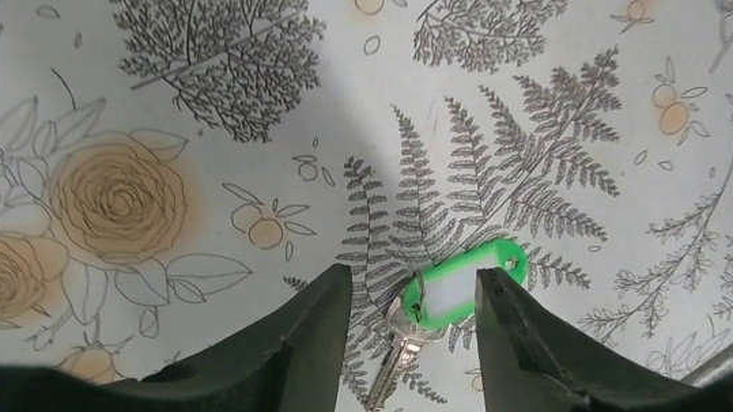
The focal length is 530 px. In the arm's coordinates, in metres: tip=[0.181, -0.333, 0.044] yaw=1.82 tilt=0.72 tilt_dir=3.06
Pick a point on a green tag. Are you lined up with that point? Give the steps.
Green tag: pixel (439, 295)
Going straight down, the gripper lands at: (383, 247)
Gap right in the image ~ 0.019 m
Gap up in the image ~ -0.018 m
Image right, in the arm's axes = (cos(yaw), sin(yaw)) = (cos(1.82), sin(1.82)) = (-0.247, 0.969)
Image up, in the arm's axes = (-sin(yaw), cos(yaw)) = (-0.969, -0.247)
Move = gap right * image right + gap up * image up = 0.019 * (-0.247, 0.969) + (-0.018) * (-0.969, -0.247) = (0.013, 0.023) m
Goal = tip + move = (0.181, -0.333) + (0.013, 0.023) = (0.194, -0.310) m
Length of the move = sqrt(0.013**2 + 0.023**2) = 0.026 m
Lined up (within 0.02 m)? 0.026 >= 0.02, so no
